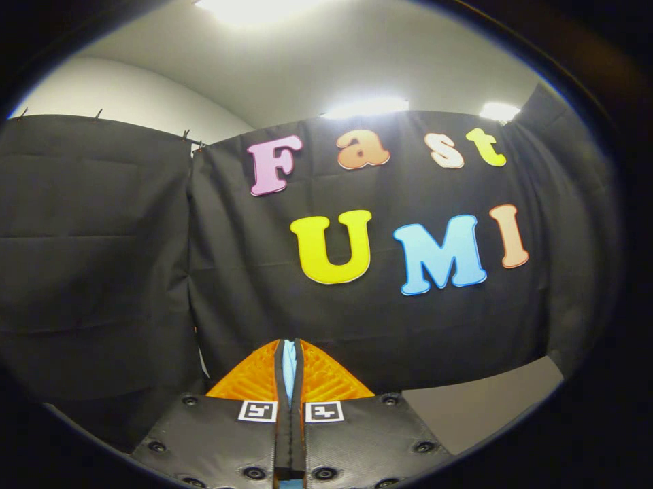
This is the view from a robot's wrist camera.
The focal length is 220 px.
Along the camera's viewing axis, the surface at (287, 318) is 32 inches out.
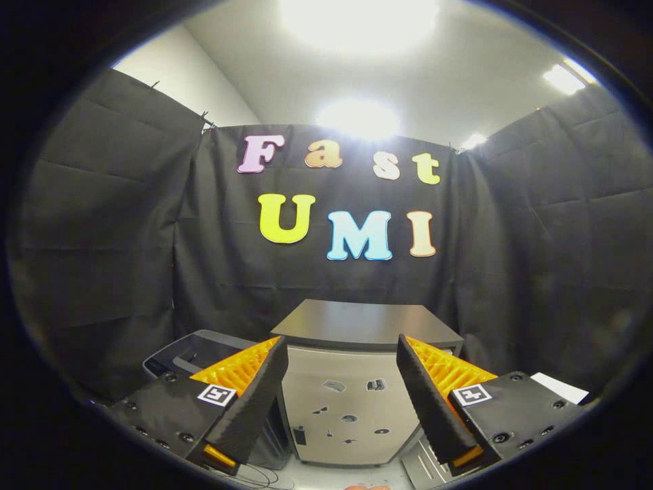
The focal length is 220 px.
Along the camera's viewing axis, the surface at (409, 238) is 44 inches out.
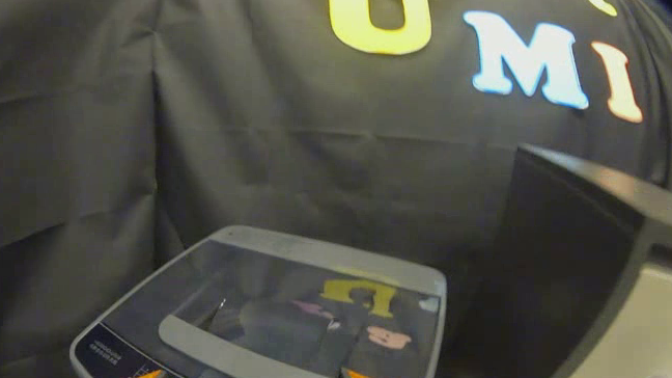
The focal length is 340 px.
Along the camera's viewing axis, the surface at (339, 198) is 34 inches out.
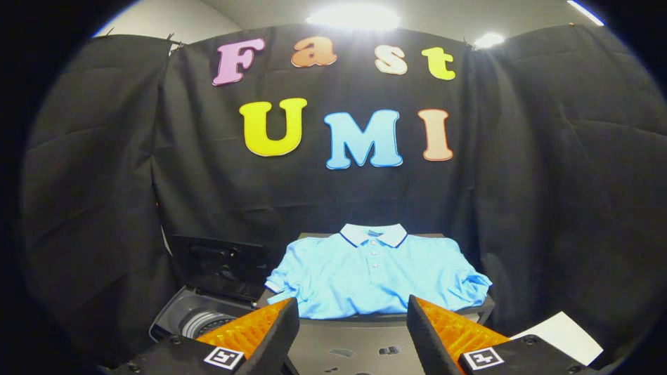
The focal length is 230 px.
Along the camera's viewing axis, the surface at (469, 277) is 12 inches out.
